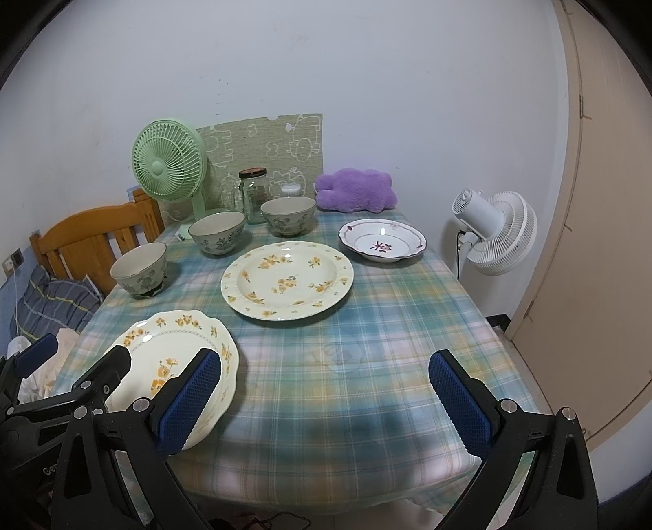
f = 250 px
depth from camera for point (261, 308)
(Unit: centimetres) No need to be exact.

32

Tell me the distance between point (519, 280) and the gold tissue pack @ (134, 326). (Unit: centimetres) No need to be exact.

Not in the image

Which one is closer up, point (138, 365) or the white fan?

point (138, 365)

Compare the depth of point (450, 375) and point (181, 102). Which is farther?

point (181, 102)

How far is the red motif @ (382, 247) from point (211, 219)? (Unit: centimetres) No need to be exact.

38

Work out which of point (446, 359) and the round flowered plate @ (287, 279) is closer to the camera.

point (446, 359)

